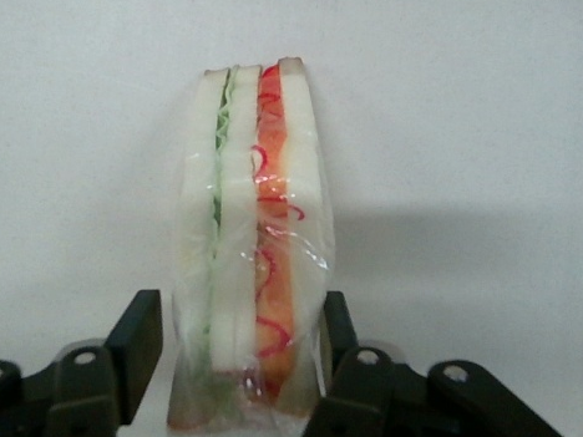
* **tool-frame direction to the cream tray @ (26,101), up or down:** up
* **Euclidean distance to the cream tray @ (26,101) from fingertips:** 142 millimeters
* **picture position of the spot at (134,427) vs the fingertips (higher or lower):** lower
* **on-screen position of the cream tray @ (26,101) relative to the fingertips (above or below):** above
